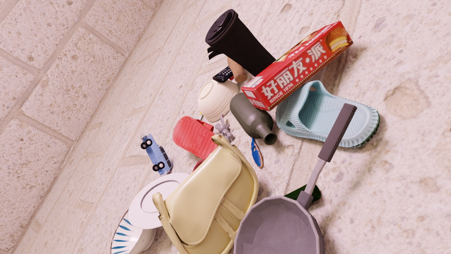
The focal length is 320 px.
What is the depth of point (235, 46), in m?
0.81
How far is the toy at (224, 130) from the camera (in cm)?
92.2
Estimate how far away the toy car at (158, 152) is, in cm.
106.9
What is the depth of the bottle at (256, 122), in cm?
79.1
